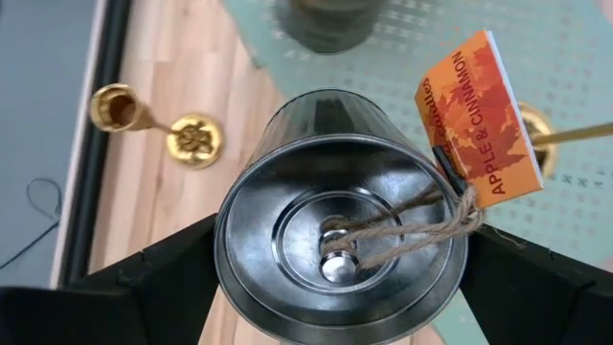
Any idea how wide the orange tag at 466,104 is? 1.0 in.
Can u tell how long the orange tag at 466,104 is 1.8 in.
Distance of the orange tag at 466,104 relative to the candle stick holder at 120,113? 8.9 in.
Of the two, the candle stick holder at 120,113 and the tin can at 337,167, which is closest to the camera? The tin can.
